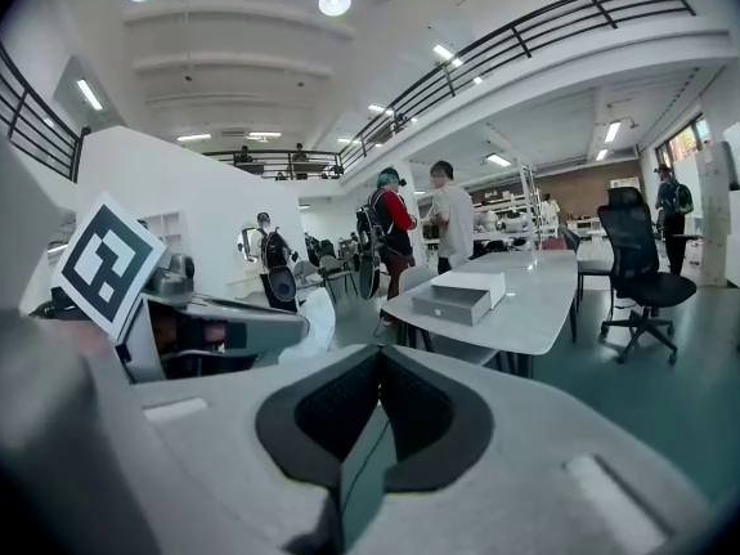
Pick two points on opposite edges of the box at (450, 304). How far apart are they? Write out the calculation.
True size ≈ 25.2 cm
Opposite edges: (413, 301), (490, 309)
Size in pixels = sqrt((490 - 413)^2 + (309 - 301)^2) = 77 px
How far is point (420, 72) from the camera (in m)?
3.711
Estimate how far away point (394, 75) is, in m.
3.807
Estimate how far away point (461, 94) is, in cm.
216.9
